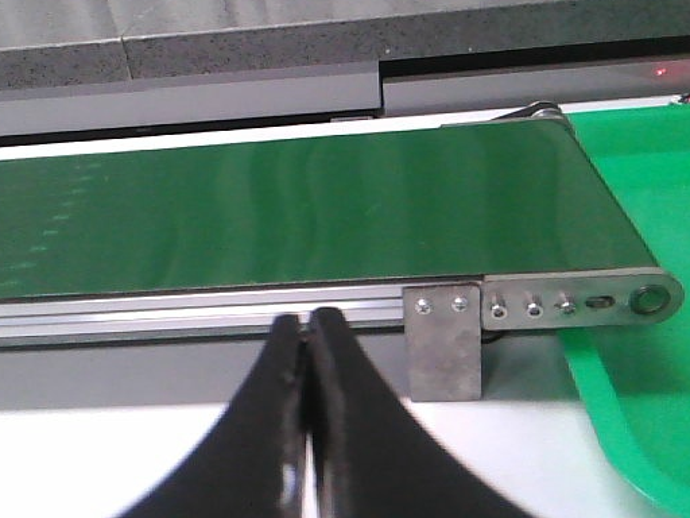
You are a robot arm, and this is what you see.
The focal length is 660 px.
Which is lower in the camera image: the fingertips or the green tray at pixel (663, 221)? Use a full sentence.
In the camera image, the fingertips appear lower than the green tray at pixel (663, 221).
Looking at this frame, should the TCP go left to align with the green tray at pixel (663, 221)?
no
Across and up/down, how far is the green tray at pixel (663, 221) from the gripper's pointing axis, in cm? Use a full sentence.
In the gripper's own frame, pointing the fingers straight at the green tray at pixel (663, 221) calls for a shift of 22.3cm right and 10.2cm down.
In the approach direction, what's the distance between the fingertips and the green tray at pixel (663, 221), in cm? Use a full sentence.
The forward distance from the fingertips along the tool axis to the green tray at pixel (663, 221) is 29.0cm.
